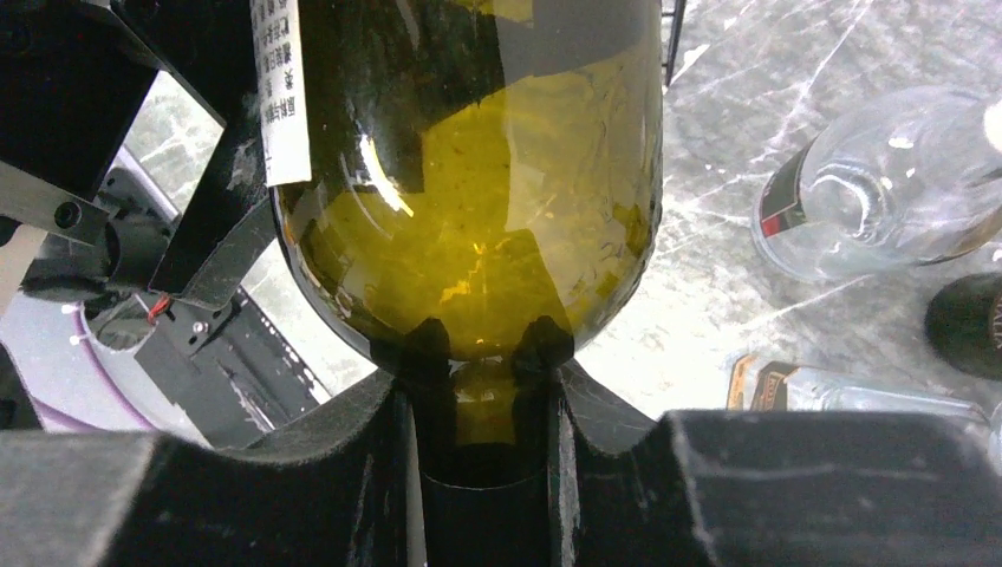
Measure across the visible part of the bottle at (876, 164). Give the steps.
Physical size ≈ 8.5 cm
Edge pixels: (866, 105), (895, 269)
Size in pixels = √((895 − 866)² + (269 − 105)²) = 167 px
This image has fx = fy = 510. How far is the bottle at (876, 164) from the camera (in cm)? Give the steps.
Depth = focal length × physical size / size in pixels = 510 × 8.5 / 167 = 26.0 cm
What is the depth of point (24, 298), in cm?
51.5
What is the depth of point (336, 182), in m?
0.09
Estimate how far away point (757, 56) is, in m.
0.40
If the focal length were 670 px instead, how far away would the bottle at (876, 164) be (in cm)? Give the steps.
Depth = focal length × physical size / size in pixels = 670 × 8.5 / 167 = 34.1 cm
